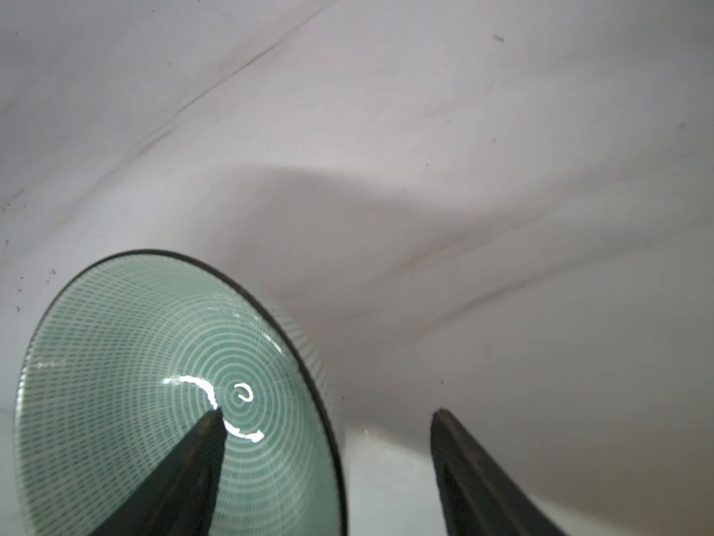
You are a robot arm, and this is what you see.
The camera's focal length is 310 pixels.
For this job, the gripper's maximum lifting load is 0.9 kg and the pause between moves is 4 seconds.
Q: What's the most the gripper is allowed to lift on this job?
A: The gripper may lift at most 0.9 kg.
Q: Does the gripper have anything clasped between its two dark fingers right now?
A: No, the fingers are open with nothing clasped between them.
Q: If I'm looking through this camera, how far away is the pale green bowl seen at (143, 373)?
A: 11.9 cm
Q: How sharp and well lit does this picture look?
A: It is dim and somewhat soft, with shadows across the surface and the gripper fingers blurred.
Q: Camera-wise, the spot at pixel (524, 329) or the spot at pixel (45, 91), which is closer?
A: the spot at pixel (524, 329)
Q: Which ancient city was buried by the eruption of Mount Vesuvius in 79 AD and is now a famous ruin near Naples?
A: Pompeii
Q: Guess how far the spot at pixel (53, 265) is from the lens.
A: 16.0 cm
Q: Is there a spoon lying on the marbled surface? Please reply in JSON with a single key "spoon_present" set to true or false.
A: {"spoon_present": false}
